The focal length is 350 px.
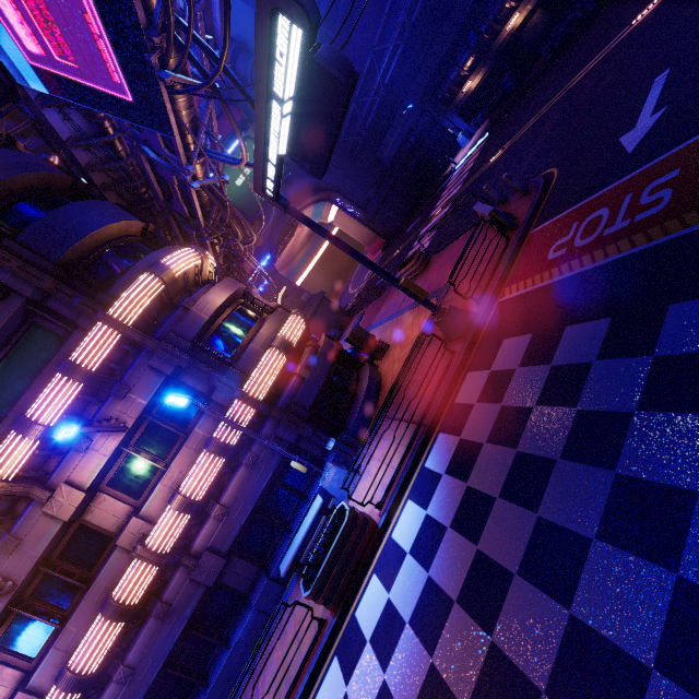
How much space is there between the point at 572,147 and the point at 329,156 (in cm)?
938

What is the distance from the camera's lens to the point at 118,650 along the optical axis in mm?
10133

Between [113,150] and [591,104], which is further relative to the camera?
[113,150]

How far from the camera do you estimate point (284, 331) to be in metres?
12.8

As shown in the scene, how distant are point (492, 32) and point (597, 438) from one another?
30.4 m

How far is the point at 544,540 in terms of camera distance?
501cm

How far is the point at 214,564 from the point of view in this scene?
36.7 feet

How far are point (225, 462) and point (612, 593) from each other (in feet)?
33.7

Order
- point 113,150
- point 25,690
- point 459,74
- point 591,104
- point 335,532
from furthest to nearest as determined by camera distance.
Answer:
1. point 459,74
2. point 113,150
3. point 591,104
4. point 25,690
5. point 335,532

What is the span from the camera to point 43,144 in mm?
39812

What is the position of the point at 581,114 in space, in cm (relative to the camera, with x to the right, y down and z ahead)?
(825, -837, 1242)

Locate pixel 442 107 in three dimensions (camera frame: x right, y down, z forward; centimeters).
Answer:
(794, -2058, 2973)

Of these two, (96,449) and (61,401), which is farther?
(96,449)

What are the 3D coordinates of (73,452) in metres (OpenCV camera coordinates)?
(-8.38, 3.14, 10.62)

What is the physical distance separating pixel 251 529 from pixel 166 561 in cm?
280

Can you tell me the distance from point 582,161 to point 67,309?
16.7 meters

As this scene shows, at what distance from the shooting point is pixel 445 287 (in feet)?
47.1

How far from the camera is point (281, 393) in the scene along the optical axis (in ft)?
41.8

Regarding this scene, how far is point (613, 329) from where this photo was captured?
5.99 metres

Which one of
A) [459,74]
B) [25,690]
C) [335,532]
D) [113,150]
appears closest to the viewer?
[335,532]

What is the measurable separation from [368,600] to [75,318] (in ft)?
39.4

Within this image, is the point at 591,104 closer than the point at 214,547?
No

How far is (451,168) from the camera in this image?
101 feet
